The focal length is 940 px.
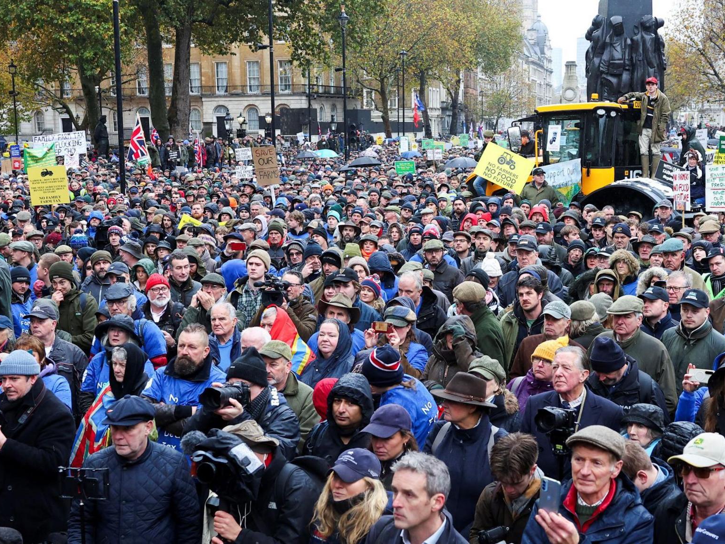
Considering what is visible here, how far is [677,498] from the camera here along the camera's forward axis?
429 cm

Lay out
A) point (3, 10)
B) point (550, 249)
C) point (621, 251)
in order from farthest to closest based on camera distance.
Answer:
point (3, 10) > point (550, 249) > point (621, 251)

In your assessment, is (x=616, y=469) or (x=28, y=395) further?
(x=28, y=395)

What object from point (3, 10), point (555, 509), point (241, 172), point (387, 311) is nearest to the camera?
point (555, 509)

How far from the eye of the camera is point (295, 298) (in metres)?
8.34

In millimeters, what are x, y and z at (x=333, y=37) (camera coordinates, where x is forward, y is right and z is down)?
(40109, -1223, -9958)

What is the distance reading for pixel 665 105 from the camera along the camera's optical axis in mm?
18406

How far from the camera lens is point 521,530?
14.7 feet

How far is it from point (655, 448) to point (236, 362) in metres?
2.33

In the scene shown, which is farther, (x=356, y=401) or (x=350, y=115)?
(x=350, y=115)

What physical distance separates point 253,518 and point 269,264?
5.32 metres

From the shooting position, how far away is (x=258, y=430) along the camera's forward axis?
449 cm

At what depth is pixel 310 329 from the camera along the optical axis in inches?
319

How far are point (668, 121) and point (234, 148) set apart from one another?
2835cm

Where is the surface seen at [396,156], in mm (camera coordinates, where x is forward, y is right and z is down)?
(46828, 1667, -5747)

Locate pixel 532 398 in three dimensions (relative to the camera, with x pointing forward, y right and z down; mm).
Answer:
(5486, 991, 738)

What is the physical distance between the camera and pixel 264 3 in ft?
127

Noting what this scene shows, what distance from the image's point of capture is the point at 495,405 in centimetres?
520

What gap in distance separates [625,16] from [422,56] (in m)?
42.9

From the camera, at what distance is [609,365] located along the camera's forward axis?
573cm

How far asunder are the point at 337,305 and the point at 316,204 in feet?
34.6

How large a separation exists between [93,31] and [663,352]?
31412mm

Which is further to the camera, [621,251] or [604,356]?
[621,251]
